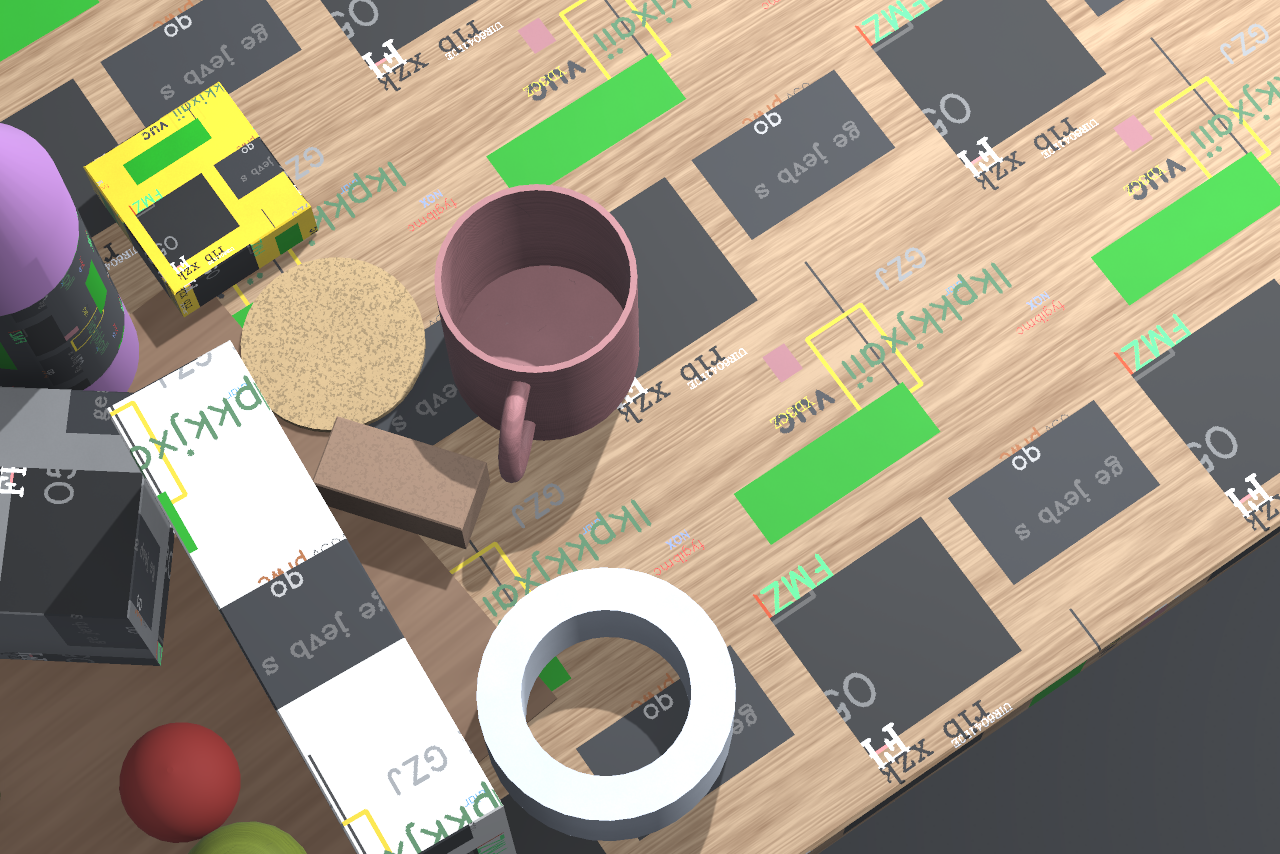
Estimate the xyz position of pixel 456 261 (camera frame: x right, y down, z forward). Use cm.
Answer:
(-8.5, -7.7, 132.4)

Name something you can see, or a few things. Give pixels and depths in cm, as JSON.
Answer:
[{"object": "ball", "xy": [179, 782], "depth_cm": 125.8}]

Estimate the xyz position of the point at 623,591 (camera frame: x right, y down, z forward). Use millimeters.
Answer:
(-7, 74, 1290)

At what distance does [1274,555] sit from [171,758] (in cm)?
125.3

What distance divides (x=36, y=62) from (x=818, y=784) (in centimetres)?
53.2

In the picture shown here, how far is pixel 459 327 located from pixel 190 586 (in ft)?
0.586

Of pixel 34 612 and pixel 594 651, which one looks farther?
pixel 594 651

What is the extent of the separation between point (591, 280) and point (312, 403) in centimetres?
14.7

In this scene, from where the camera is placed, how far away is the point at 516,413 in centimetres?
128.3

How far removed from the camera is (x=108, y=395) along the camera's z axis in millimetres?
1283

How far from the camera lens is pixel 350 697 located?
44.75 inches

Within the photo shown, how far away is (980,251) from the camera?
4.579 feet

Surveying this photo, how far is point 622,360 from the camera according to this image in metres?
1.323

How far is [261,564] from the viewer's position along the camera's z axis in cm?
115.5

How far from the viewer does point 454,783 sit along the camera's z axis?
3.691 ft

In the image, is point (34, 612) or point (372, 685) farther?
point (34, 612)

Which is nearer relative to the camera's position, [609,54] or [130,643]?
[130,643]

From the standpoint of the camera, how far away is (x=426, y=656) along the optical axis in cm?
133.0
